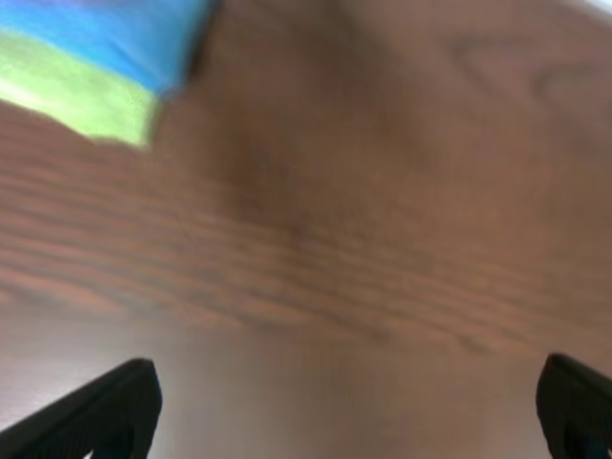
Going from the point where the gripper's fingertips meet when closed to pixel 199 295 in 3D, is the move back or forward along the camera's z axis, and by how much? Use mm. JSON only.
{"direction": "forward", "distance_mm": 178}

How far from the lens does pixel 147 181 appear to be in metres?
0.269

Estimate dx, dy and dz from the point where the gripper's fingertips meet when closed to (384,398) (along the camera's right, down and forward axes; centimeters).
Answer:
(5.1, 9.1, 20.7)

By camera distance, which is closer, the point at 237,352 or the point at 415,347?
the point at 237,352

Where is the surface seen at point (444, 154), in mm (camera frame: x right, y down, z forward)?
(113, -61, 329)

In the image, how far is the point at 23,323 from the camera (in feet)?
0.809

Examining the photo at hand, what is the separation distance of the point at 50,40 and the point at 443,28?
28.1 cm

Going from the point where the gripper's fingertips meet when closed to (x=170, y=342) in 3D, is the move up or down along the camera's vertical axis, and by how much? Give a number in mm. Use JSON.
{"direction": "down", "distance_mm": 37}

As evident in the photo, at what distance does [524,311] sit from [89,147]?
35.0 centimetres

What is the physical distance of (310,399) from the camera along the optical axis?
0.287 m

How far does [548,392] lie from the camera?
82 mm

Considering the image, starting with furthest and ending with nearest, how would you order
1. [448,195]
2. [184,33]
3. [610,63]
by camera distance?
[610,63] > [448,195] > [184,33]

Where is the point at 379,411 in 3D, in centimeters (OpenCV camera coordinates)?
(5.4, 13.4, 30.0)

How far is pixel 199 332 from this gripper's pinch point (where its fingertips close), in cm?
19.4

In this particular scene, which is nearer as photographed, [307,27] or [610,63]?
[307,27]

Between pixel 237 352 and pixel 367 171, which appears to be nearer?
pixel 237 352

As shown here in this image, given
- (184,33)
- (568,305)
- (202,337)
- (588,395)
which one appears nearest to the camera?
(588,395)

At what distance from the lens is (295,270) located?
290 mm

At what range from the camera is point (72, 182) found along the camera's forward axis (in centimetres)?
25.8

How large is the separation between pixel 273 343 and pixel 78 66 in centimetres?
19.9

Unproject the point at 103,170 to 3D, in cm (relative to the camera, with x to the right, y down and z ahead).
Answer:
(-12.3, -3.6, 26.3)

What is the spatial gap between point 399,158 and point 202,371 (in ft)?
0.680

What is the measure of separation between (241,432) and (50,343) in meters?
0.127

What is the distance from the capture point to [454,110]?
0.335 meters

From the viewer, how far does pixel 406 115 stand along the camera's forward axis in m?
0.322

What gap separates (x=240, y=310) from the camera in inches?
10.96

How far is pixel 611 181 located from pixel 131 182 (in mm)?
422
